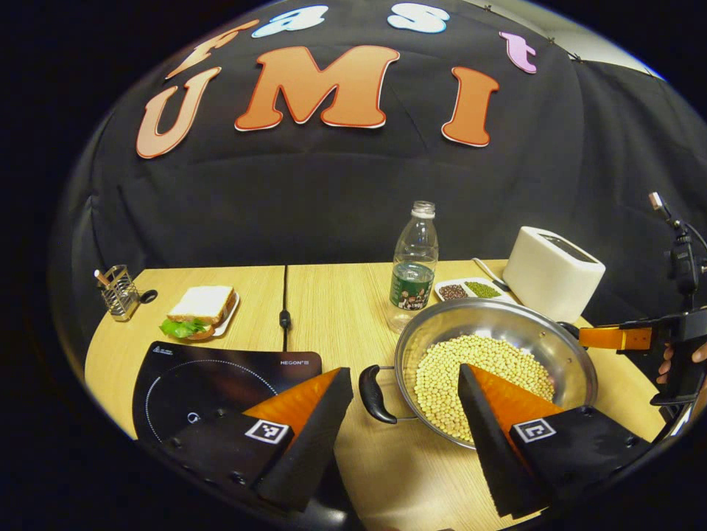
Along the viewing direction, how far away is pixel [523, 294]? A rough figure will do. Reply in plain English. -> The z-distance from the camera to pixel [523, 294] is 0.42 metres.
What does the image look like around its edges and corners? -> Dark, with a curved fisheye border
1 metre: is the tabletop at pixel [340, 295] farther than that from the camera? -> no
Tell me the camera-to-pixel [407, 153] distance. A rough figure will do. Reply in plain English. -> In camera coordinates, pixel [407, 153] has a depth of 0.51 metres.
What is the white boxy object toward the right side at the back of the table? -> It looks like a white toaster.
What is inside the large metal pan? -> Pale yellow beans
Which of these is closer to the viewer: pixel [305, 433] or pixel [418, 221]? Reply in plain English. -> Of pixel [418, 221] and pixel [305, 433], the one nearer the lens is pixel [305, 433].
